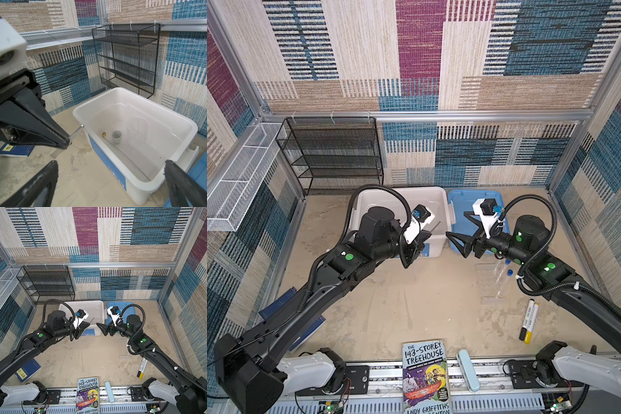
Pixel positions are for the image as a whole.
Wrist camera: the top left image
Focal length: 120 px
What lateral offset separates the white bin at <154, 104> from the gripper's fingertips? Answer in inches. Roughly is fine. Should be 6 inches to the right.
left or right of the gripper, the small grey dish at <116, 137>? I'd say right.
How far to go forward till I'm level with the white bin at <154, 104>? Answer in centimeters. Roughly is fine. That'd be 29 centimeters.
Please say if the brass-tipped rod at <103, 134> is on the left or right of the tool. I'm going with left.
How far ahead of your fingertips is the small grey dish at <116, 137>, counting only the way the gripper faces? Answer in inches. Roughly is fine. Roughly 12 inches ahead of the tips.
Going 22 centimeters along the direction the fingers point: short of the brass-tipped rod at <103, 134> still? yes
